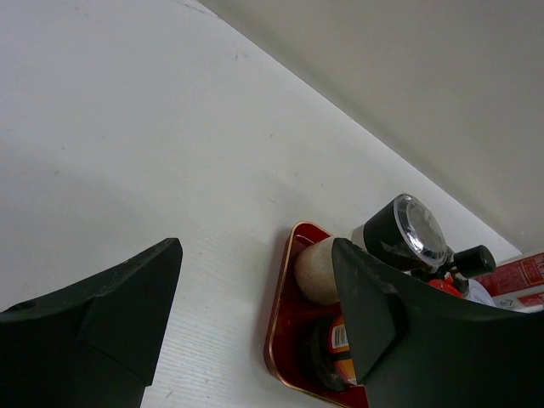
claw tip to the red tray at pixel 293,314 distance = 19 cm.
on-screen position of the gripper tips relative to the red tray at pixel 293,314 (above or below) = Above.
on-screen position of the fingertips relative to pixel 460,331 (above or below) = Above.
